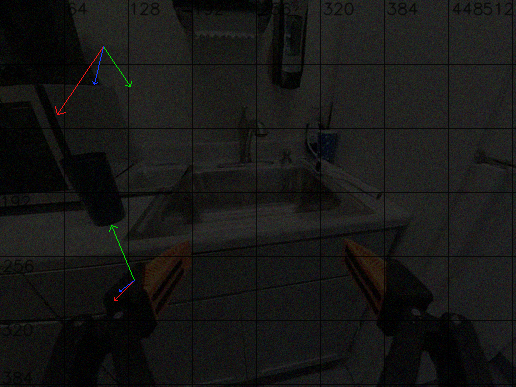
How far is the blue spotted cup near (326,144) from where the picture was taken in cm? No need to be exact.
~78 centimeters

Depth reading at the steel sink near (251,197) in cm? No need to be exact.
~83 centimeters

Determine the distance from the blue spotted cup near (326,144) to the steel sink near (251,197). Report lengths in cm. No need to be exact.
~39 centimeters

